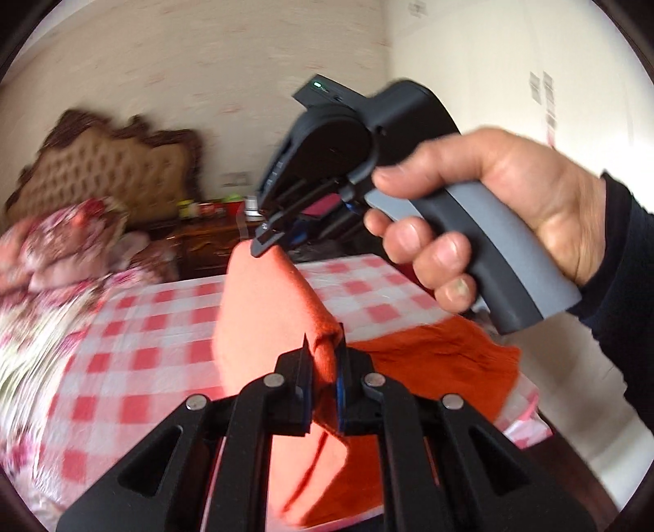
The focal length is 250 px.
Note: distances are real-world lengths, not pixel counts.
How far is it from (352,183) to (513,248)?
87 millimetres

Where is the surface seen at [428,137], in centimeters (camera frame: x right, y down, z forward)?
(4.8, -6.2, 10.1)

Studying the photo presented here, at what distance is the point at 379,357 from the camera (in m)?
0.34

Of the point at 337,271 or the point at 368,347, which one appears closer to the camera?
the point at 368,347

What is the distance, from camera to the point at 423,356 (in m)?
0.34

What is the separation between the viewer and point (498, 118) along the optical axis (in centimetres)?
78.3

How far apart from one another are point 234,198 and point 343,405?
1.45 metres

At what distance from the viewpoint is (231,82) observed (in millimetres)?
1189

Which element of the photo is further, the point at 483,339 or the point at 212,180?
the point at 212,180

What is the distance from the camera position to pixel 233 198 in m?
1.35

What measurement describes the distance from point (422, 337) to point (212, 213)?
128.9 cm

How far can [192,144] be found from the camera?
4.044 feet

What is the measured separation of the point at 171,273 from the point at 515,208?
131.3 centimetres

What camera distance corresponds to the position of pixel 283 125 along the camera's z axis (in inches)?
55.84

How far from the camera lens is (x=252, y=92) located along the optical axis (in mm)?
1264

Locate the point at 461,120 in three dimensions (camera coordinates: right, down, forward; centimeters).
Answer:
(69.4, -75.8, 99.2)

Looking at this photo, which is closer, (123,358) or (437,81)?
(123,358)

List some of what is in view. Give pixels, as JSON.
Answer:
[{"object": "orange pants", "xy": [261, 311]}]
